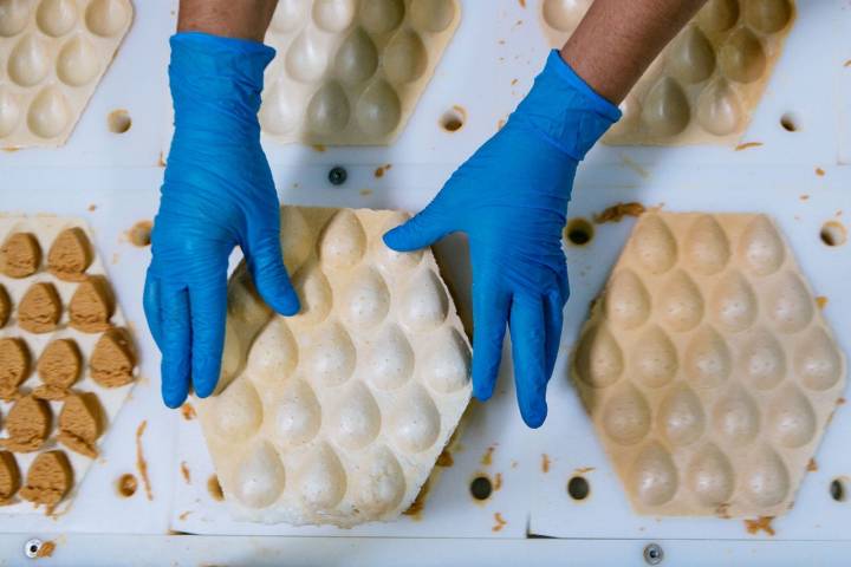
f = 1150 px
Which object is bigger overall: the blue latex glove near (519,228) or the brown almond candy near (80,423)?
The blue latex glove.

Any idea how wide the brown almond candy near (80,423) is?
~2.9 cm.

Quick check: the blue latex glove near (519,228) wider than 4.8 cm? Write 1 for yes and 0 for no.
1

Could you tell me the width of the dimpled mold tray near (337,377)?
~21.1 cm.

